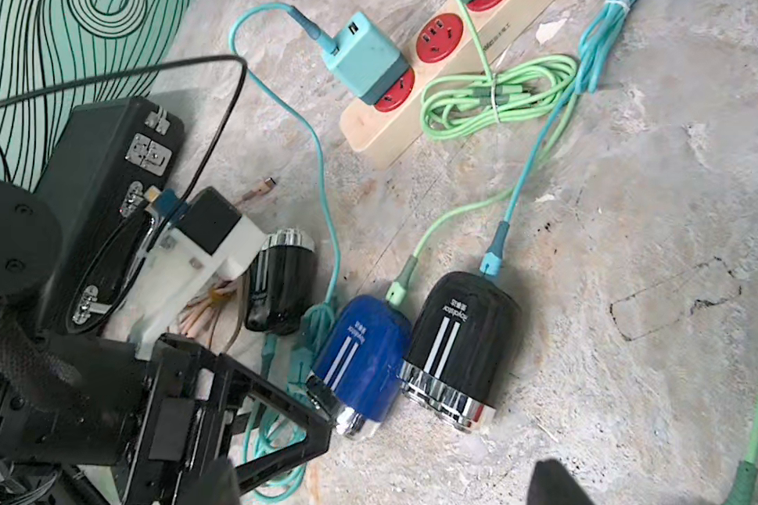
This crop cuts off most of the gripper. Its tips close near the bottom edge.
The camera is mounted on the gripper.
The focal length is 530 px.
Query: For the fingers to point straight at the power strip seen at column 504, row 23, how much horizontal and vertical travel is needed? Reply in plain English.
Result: The move is 8.3 cm right and 2.4 cm up.
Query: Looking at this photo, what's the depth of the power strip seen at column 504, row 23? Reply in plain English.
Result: It's about 35.1 cm away.
